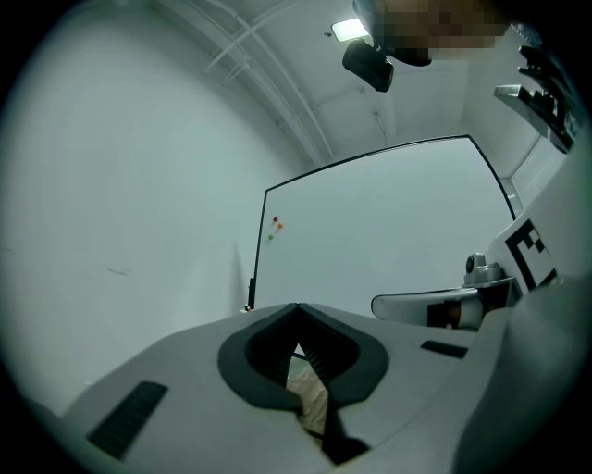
[request] Please tell me whether point column 240, row 242 or point column 290, row 220 is farther from the camera.
[reply] point column 240, row 242
[request] what depth is point column 209, row 311 at
Report lengths in inches. Roughly is fine. Digits only.
[reply] 31
[request] Could you check if point column 323, row 323 is closer to the camera than 2.1 in?
[reply] nope
[request] I want to know how far point column 388, row 205 is from point column 240, row 242. Report lengths in inches. Roughly is fine. Digits only.
[reply] 42
